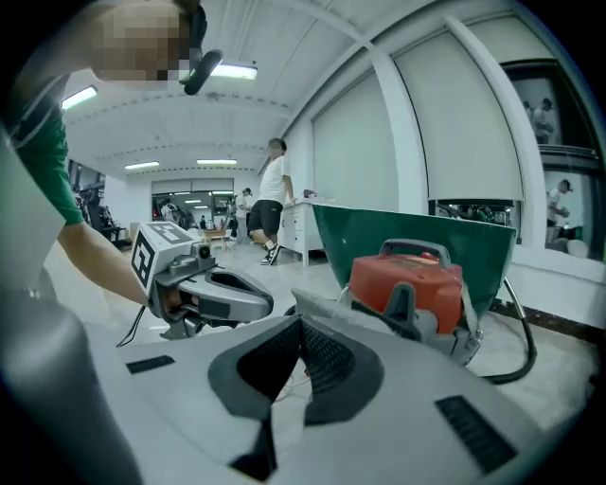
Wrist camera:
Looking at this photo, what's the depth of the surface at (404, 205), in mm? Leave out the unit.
1021
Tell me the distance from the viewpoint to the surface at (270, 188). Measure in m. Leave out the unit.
1.637
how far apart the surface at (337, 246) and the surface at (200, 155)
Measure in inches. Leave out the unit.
190.4
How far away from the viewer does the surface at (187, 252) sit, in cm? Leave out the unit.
16.6
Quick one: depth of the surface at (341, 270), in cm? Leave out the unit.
85.2
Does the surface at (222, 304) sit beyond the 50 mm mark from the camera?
Yes
